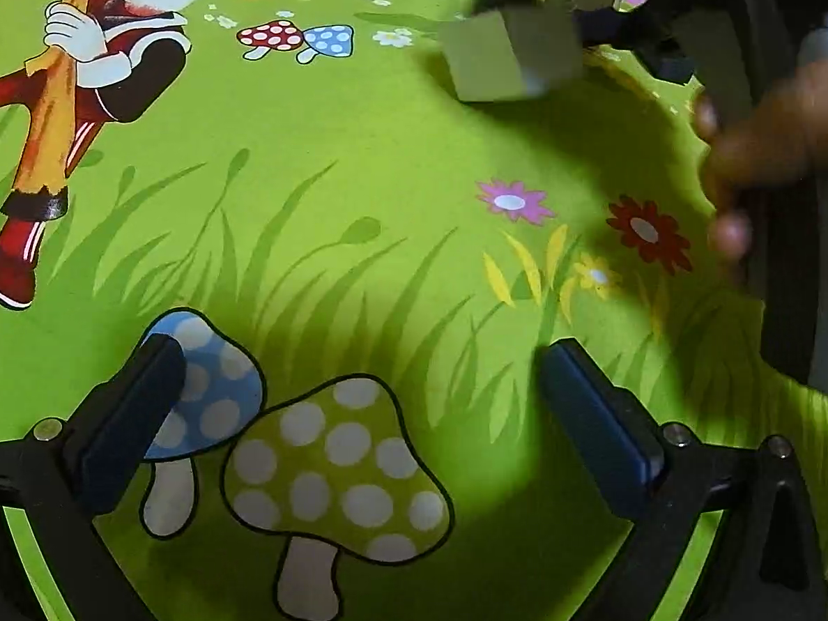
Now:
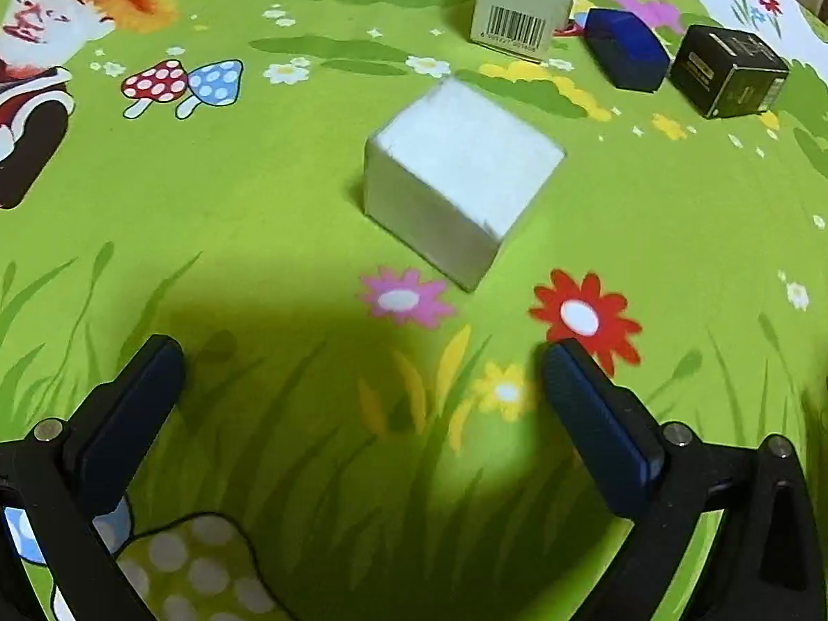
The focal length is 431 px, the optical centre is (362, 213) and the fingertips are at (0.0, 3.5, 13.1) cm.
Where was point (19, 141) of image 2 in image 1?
[136, 67]
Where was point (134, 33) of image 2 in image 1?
out of view
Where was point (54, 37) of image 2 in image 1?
out of view
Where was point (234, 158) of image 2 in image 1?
[358, 94]
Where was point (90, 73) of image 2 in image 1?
[204, 22]
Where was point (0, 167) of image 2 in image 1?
[117, 87]
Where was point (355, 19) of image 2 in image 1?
[441, 6]
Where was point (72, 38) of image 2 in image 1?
out of view
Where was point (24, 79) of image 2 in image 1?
[142, 17]
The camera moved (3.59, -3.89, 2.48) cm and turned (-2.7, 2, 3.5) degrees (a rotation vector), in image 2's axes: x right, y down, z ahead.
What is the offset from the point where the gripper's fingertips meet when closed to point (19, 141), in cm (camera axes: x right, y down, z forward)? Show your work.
Match in image 1: (136, 67)
Lens distortion: noticeable, but triangulation still works here
Corrected for the turn = (136, 67) rotated by (2.7, -2, -3.5) degrees = (103, 56)
Parallax in y = 56 - 141 = -85 px
Pixels from centre = 56 - 213 = -157 px
Depth = (focal length * move down - pixels from centre * move ahead) / parallax = (431 * (-3.89) - (-157) * 2.48) / (-85) = (-1676.59 - (-389.36)) / (-85) = -1287.23 / (-85) = 15.1 cm
Right of the camera ~ -16.0 cm
Down from the camera ~ -3.4 cm
From the fingertips = (right, down, depth) - fingertips = (-16.0, -3.4, 15.1) - (0.0, 3.5, 13.1) = (-16.0, -6.9, 2.0) cm
Between the fingers? no
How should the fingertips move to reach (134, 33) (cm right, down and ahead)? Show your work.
Match in image 1: out of view, so can't triangulate
Depth by eye ~ 19.7 cm
Right of the camera ~ -12.5 cm
Down from the camera ~ -9.9 cm
From the fingertips = (right, down, depth) - fingertips = (-12.5, -9.9, 19.7) - (0.0, 3.5, 13.1) = (-12.5, -13.4, 6.6) cm
Between the fingers? no
